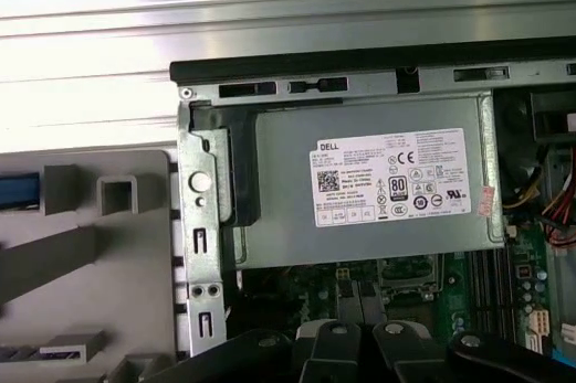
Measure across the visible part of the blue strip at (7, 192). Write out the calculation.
Physical span ~ 2.3 cm
Edges: (6, 176), (9, 209)
Span in the image = sqrt((9 - 6)**2 + (209 - 176)**2) = 33 px
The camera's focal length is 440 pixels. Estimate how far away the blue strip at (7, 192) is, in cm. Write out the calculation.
Depth = focal length * physical span / span in the image = 440 * 2.3 / 33 = 30.7 cm
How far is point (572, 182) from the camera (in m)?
0.318
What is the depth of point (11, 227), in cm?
35.8
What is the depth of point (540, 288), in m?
0.348
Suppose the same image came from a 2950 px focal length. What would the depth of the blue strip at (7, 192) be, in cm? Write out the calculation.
Depth = focal length * physical span / span in the image = 2950 * 2.3 / 33 = 205.6 cm
